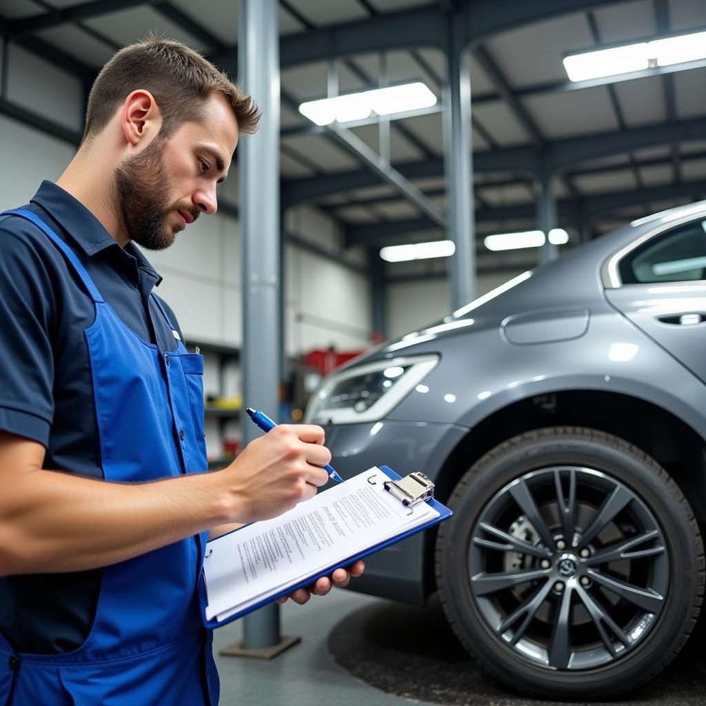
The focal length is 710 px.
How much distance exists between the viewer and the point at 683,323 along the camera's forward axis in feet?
6.72

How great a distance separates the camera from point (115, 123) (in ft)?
3.68

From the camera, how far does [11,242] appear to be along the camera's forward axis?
3.02 ft

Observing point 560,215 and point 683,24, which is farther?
point 560,215

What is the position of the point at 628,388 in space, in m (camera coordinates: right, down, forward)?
(0.78, 0.10, 2.03)

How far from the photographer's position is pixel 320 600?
3291mm

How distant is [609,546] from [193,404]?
1343 millimetres

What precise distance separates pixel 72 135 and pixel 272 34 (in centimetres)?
677

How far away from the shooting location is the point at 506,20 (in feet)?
22.0

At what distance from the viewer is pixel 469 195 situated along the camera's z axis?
22.1 ft

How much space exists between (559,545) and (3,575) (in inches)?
61.4

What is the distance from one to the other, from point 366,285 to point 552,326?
1664 cm

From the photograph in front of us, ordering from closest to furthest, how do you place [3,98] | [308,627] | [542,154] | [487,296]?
[487,296] → [308,627] → [3,98] → [542,154]

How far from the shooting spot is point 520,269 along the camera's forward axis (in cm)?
1872

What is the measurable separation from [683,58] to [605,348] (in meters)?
5.38

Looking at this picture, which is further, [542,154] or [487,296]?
[542,154]

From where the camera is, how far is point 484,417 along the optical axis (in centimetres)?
212

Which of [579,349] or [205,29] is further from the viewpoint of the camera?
[205,29]

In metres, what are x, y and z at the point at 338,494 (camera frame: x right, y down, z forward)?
(-0.03, 0.25, 1.28)

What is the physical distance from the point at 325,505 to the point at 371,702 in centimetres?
112

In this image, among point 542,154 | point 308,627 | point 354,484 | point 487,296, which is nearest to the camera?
point 354,484

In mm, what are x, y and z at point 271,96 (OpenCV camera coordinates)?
(-330, -1043, 2906)

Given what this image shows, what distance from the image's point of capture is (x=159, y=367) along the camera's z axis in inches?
45.6
